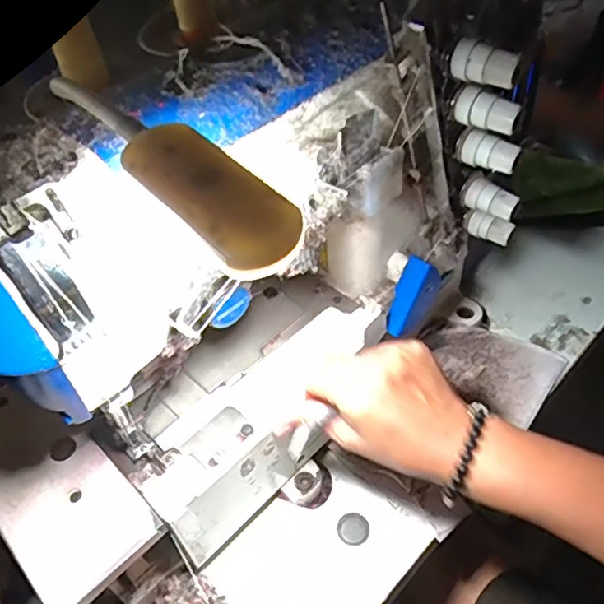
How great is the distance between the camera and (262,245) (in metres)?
0.190

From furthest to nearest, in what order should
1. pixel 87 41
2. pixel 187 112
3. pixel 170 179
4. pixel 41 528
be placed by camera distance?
1. pixel 87 41
2. pixel 41 528
3. pixel 187 112
4. pixel 170 179

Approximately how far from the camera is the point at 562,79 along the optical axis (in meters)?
1.374

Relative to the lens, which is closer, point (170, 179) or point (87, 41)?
point (170, 179)

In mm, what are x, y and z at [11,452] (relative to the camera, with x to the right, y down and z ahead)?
(-204, 106, 400)

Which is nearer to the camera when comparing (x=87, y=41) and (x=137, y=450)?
(x=137, y=450)

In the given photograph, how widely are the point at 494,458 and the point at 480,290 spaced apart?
28.0 cm

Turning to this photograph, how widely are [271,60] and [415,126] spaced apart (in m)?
0.096

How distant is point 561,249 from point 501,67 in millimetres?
400

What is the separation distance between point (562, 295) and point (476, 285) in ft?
0.290

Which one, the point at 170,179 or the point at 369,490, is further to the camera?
the point at 369,490

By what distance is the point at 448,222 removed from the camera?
41.4 cm

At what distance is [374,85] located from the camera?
340mm

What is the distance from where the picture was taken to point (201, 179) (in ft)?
0.656

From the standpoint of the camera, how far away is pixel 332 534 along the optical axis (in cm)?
44.9

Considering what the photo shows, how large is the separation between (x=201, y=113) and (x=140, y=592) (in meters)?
0.342

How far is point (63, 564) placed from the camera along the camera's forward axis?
1.138ft

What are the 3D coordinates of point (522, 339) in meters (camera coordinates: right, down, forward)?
(0.217, 0.037, 0.559)

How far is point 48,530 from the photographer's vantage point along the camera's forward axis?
362 mm

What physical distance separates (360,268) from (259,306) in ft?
0.288

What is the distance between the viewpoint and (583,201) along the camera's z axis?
0.673 meters

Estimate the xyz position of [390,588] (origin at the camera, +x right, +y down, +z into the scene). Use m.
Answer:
(0.066, 0.213, 0.423)

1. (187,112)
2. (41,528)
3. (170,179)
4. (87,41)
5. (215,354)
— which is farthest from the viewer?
(87,41)
